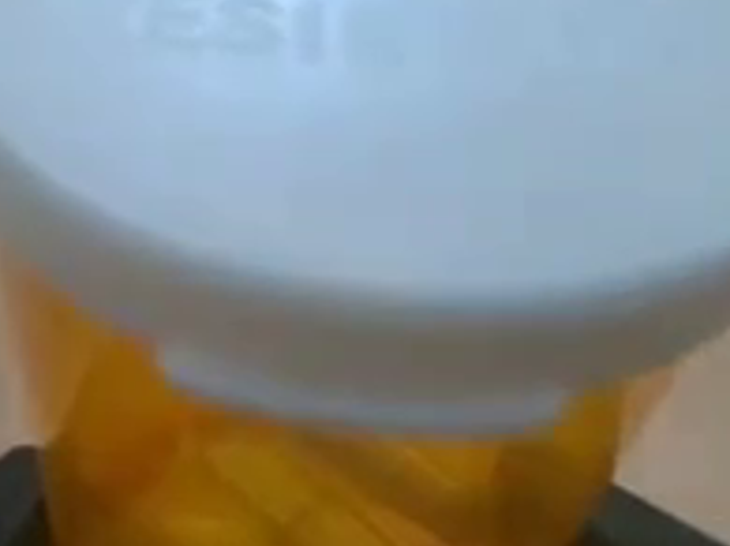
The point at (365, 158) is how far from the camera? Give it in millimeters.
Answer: Around 49 mm
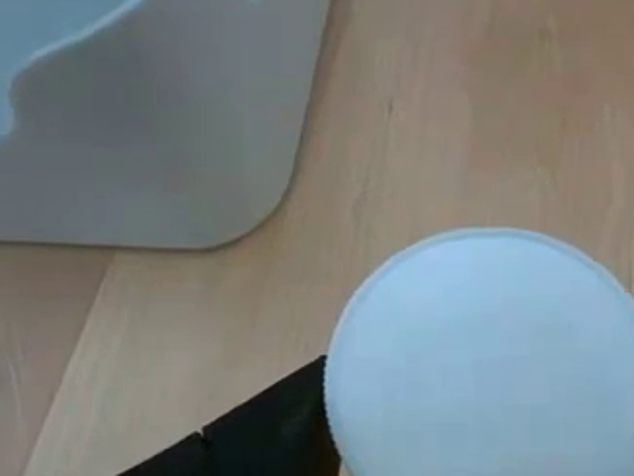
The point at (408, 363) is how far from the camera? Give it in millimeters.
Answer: Around 79 mm
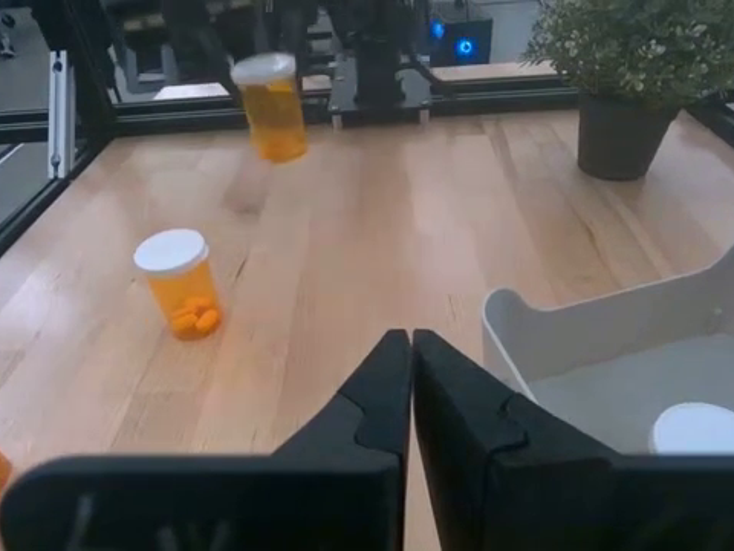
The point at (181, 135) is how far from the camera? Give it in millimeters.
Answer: Around 626 mm
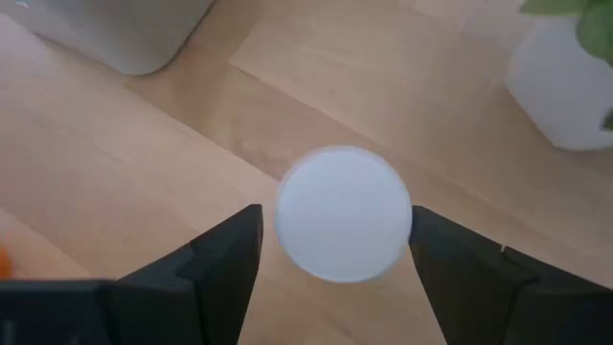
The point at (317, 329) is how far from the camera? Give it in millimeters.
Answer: Around 152 mm
